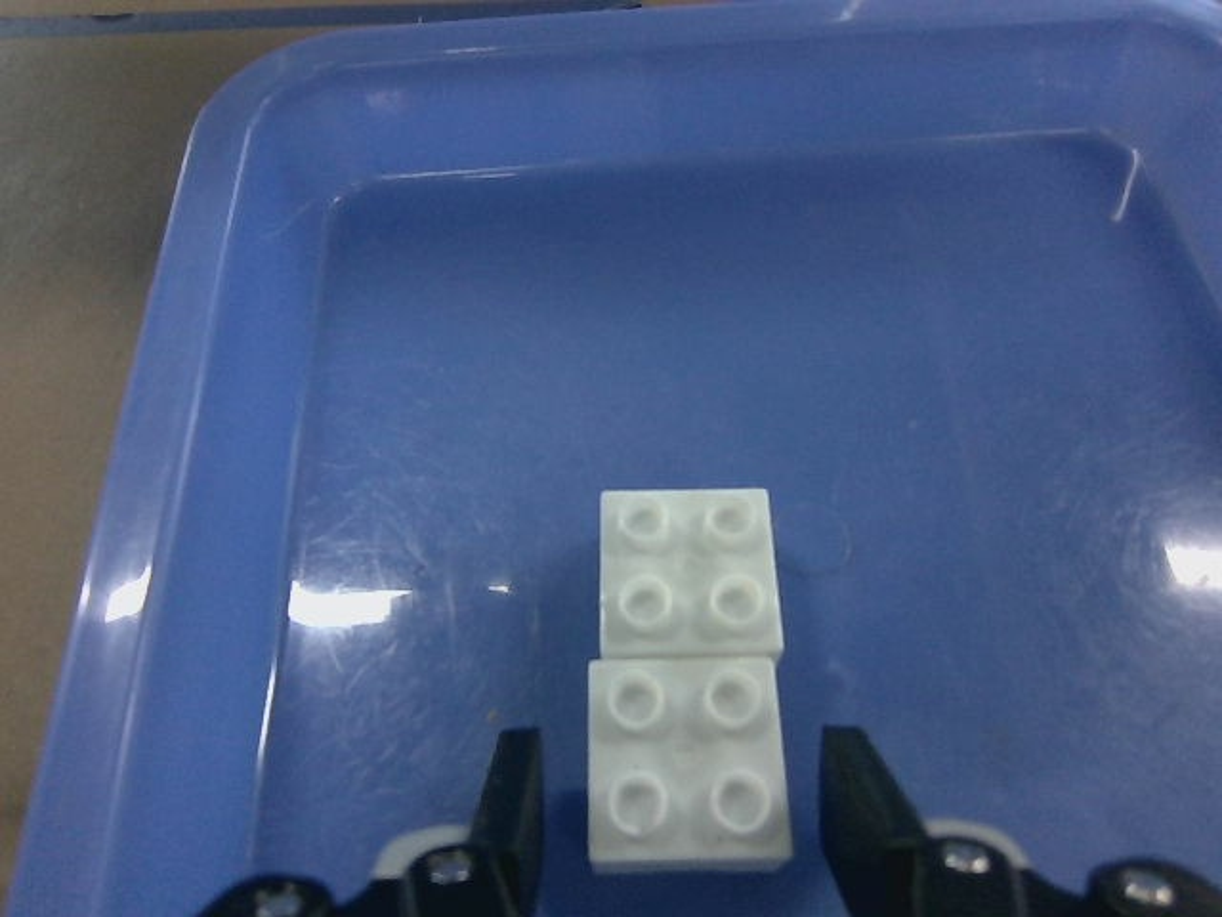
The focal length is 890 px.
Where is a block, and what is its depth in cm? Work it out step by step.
Pixel: (690, 793)
Edges: (688, 660), (690, 868)
Apparent size = sqrt((690 - 688)^2 + (868 - 660)^2) = 208 px
Real size ≈ 3.2 cm
Depth = focal length * real size / apparent size = 890 * 3.2 / 208 = 13.7 cm
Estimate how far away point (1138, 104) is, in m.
0.232
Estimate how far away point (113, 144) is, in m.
0.254
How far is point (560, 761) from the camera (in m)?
0.164
